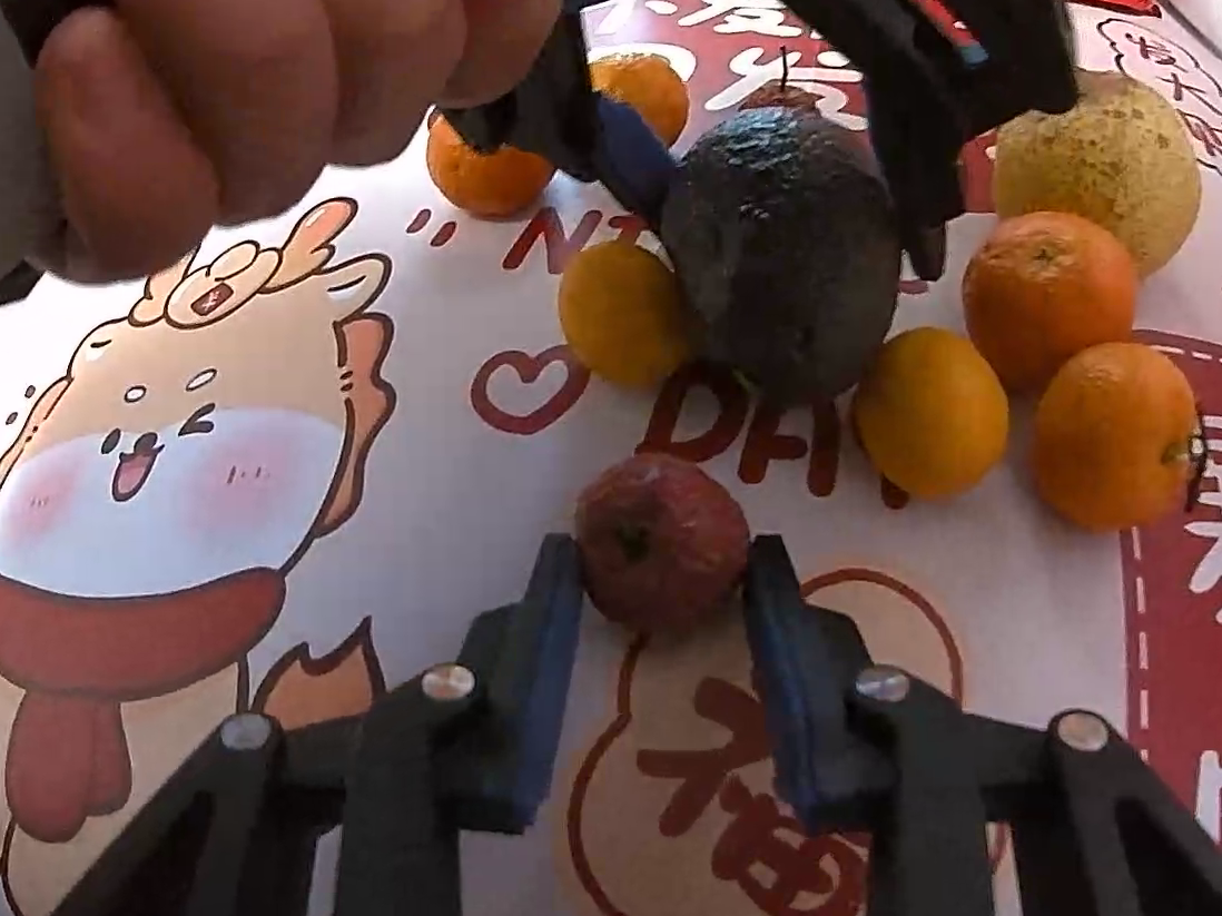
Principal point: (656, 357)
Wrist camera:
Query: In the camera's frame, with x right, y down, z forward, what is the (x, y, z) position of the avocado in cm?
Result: (2.3, -2.1, 12.7)
